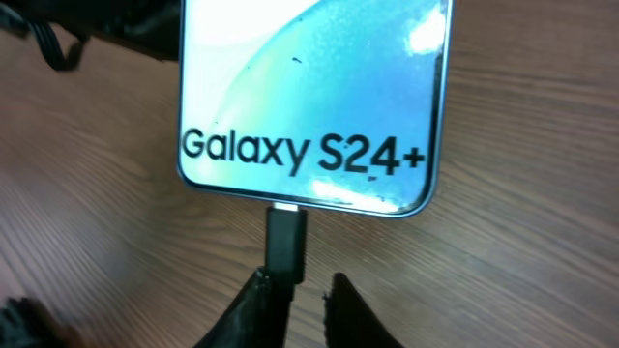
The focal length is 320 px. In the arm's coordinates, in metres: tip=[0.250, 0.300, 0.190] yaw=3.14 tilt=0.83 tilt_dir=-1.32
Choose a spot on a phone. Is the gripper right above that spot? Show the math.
Phone: at (314, 75)
Spot straight below the gripper: (306, 288)
Error right in the image ≈ 0.012 m
Error up in the image ≈ 0.049 m
Image right, in the arm's axes = (cos(yaw), sin(yaw)) = (cos(3.14), sin(3.14)) = (-1.000, 0.002)
Image up, in the arm's axes = (-sin(yaw), cos(yaw)) = (-0.002, -1.000)
Move = error right * image right + error up * image up = 0.012 * (-1.000, 0.002) + 0.049 * (-0.002, -1.000) = (-0.012, -0.049) m
New position = tip + move = (0.250, 0.300) + (-0.012, -0.049) = (0.238, 0.251) m
Distance to move = sqrt((-0.012)^2 + (-0.049)^2) = 0.050 m
Lined up (within 0.02 m)? 0.050 >= 0.02, so no
